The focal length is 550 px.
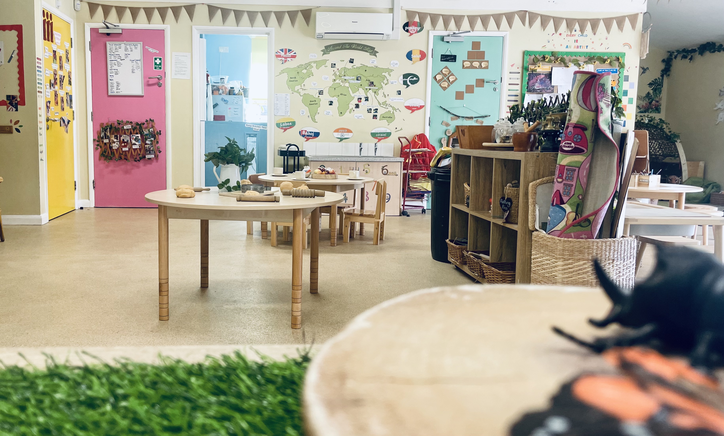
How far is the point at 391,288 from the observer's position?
345cm

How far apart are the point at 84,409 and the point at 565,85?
23.1 ft

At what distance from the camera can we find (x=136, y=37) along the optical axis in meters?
6.89

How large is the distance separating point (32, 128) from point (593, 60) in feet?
21.6

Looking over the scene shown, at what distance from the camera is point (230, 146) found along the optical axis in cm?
366

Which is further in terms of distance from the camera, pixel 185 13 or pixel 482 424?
pixel 185 13

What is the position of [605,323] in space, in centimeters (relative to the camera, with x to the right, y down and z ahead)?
(39, 17, 89)

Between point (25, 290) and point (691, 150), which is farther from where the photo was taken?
point (691, 150)

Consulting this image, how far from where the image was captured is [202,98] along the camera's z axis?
279 inches

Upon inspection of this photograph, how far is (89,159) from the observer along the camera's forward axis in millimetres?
7031

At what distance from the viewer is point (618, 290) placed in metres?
0.92

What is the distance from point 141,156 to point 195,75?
4.06ft

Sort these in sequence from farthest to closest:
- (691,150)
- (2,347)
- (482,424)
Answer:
(691,150) > (2,347) > (482,424)

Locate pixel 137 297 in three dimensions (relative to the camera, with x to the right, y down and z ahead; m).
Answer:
(-1.27, 0.45, 3.14)

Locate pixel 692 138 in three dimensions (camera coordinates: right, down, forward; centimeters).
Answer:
(574, -138, 961)

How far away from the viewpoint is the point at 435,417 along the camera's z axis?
0.65 metres

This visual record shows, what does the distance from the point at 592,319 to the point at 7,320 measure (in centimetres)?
277

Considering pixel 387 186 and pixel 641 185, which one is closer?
pixel 641 185

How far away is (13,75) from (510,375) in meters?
6.25

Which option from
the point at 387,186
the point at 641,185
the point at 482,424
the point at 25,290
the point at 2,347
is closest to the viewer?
the point at 482,424

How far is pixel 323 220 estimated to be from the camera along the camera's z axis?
6.52 meters

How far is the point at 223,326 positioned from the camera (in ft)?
8.86

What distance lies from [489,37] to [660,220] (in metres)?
4.51
